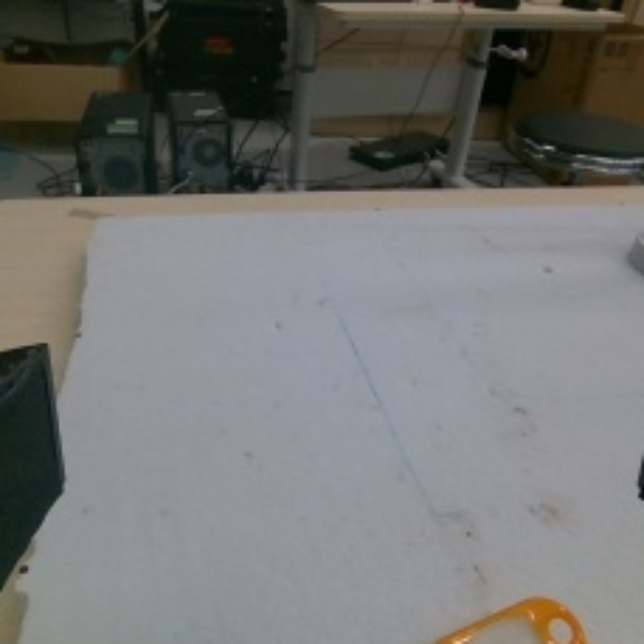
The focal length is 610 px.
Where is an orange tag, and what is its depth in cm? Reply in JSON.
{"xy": [510, 639], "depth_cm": 17.1}
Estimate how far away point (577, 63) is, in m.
2.22
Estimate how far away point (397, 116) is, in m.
2.52
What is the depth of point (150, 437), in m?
0.24
